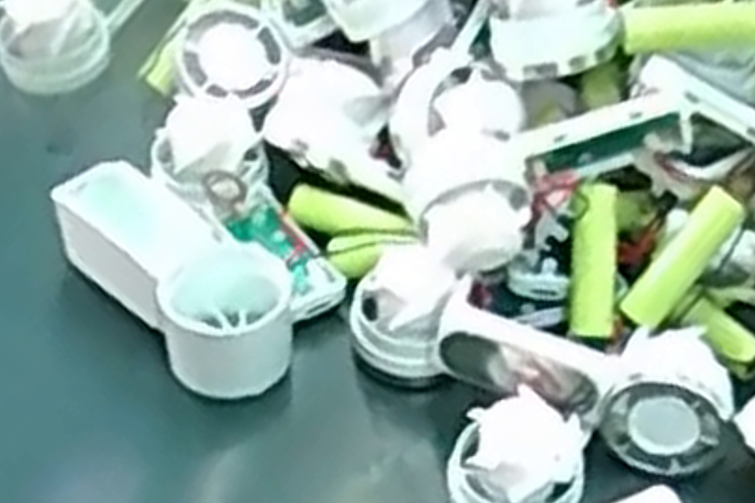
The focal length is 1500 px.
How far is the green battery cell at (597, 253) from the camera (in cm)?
48.8
